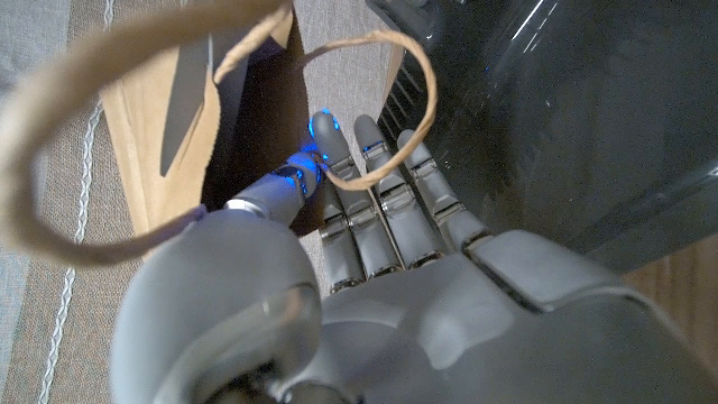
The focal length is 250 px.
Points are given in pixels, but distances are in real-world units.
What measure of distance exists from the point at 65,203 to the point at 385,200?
565mm

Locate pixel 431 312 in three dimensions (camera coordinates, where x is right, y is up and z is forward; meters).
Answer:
(0.019, -0.024, 0.061)

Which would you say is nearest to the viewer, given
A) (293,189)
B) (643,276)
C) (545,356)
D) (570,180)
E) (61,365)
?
(545,356)

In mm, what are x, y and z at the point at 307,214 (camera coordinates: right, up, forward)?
(-22, -3, 119)

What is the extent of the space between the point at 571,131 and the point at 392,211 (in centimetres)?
13.4

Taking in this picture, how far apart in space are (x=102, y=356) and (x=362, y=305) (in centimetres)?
58.3

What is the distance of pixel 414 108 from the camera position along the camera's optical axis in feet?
0.731

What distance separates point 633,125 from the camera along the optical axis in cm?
12.7

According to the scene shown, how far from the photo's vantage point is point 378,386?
0.164 ft

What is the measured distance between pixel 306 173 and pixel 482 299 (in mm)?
76

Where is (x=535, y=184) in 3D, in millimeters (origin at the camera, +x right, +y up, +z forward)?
(126, 15, 174)

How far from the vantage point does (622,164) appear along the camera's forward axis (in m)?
0.129

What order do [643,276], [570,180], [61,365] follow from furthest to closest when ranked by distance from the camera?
[61,365], [570,180], [643,276]

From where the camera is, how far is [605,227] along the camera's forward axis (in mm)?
132

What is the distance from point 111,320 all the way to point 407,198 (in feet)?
1.837

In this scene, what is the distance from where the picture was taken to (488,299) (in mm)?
60

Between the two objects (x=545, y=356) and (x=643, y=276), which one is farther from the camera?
(x=643, y=276)

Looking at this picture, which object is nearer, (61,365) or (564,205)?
(564,205)

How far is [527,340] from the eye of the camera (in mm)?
52

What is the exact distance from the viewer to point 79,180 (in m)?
0.409

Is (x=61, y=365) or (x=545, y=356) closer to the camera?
(x=545, y=356)

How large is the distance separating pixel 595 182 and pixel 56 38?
72.6 centimetres

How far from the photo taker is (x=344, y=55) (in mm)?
540
